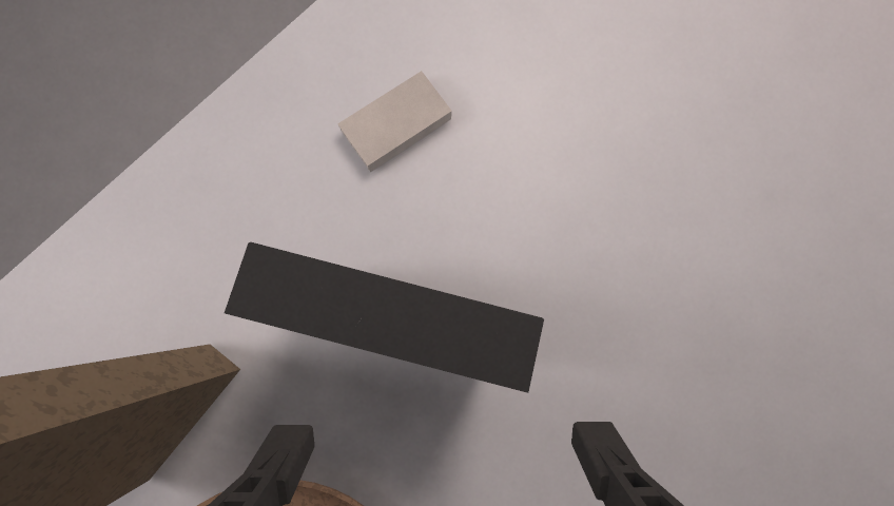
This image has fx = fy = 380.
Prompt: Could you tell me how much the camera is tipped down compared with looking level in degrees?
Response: 81

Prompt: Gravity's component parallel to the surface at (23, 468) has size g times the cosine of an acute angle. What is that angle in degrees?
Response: 0

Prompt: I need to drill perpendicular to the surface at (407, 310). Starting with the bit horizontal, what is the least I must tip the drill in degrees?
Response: 90

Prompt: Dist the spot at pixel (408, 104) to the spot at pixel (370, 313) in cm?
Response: 15.4

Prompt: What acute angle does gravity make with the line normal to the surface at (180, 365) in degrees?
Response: 90

